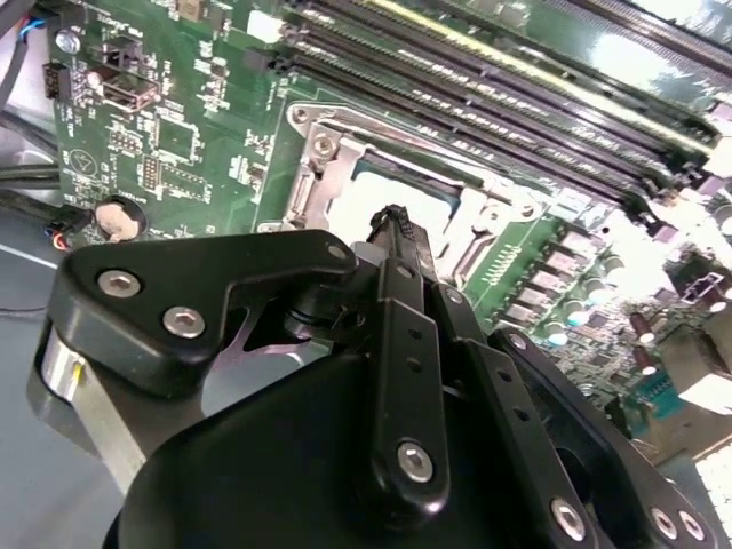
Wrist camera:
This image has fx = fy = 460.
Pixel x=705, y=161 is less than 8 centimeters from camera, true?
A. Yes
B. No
B

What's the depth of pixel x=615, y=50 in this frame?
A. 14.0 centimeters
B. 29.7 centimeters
A

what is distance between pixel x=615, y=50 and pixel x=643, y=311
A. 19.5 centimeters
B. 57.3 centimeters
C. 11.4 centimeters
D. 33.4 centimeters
C

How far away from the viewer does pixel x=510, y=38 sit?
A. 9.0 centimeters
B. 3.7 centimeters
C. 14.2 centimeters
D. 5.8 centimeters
C

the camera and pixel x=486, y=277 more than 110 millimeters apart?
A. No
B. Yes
B

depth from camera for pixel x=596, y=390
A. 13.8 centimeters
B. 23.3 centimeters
B

